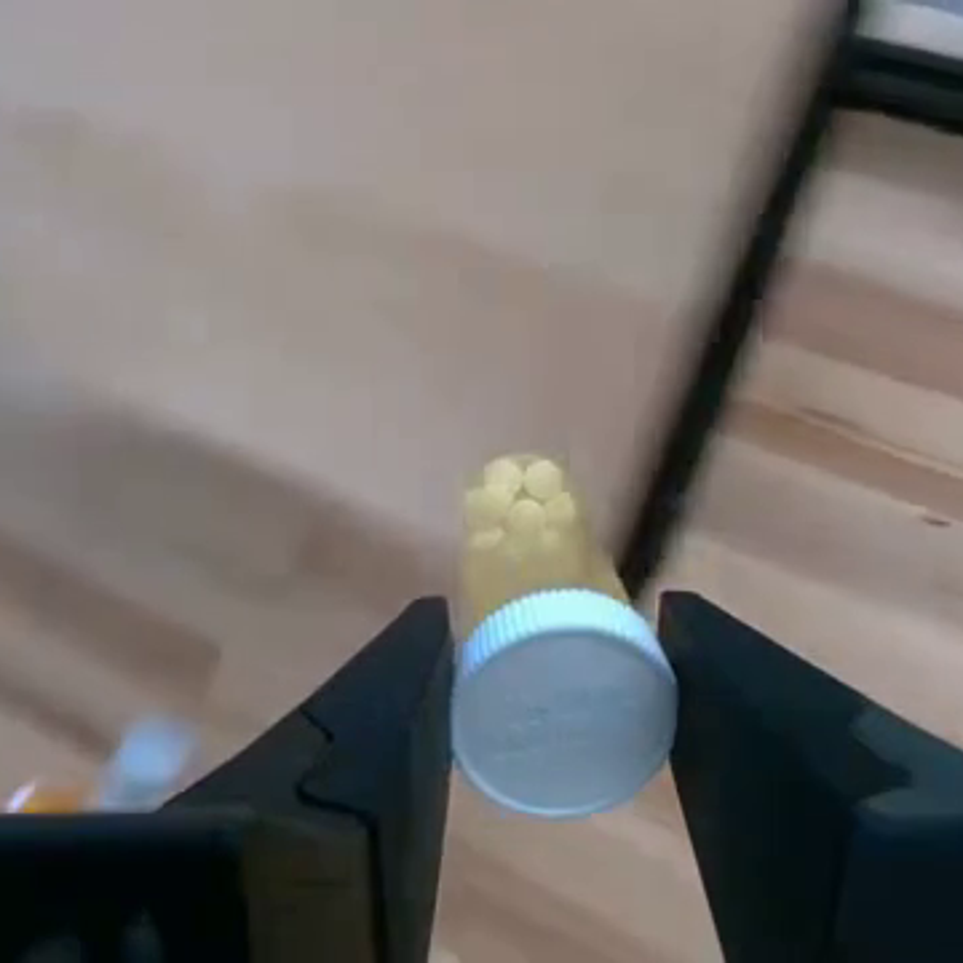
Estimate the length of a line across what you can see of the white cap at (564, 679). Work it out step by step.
Real span ≈ 2.6 cm
Opposite edges: (564, 589), (564, 817)
Span in the image = 817 − 589 = 228 px
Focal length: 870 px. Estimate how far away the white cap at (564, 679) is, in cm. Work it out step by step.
Depth = focal length × real span ÷ span in the image = 870 × 2.6 ÷ 228 = 9.9 cm
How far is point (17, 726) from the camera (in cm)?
45.4
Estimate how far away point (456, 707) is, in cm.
9.3
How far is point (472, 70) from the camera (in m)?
0.388
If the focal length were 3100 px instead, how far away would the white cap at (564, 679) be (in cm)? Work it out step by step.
Depth = focal length × real span ÷ span in the image = 3100 × 2.6 ÷ 228 = 35.4 cm
